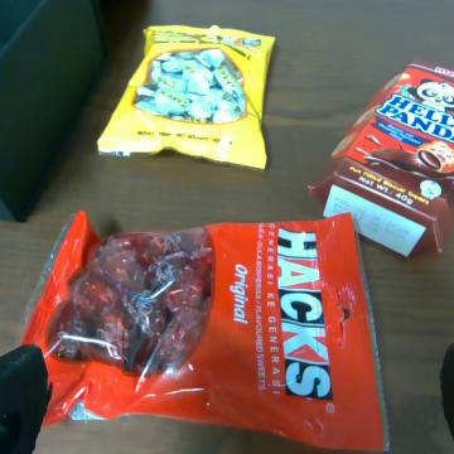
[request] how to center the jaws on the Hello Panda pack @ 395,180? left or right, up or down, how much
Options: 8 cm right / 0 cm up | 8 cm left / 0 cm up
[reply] 8 cm right / 0 cm up
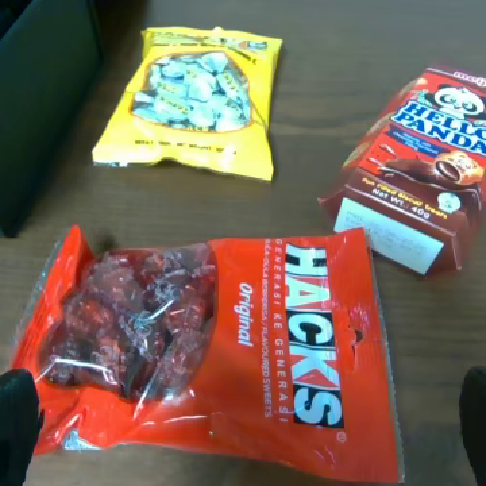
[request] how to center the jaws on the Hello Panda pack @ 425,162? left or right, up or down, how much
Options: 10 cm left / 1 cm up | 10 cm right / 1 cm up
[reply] 10 cm right / 1 cm up
